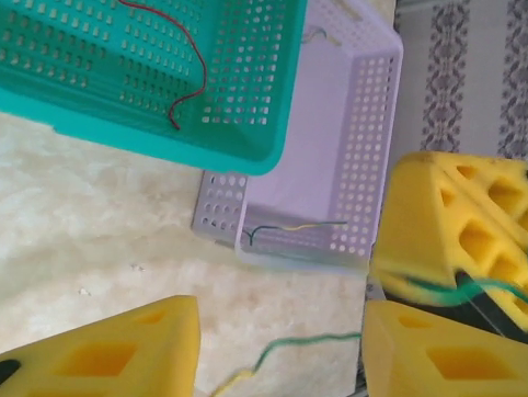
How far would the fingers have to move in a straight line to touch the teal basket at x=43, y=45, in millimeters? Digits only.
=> 336
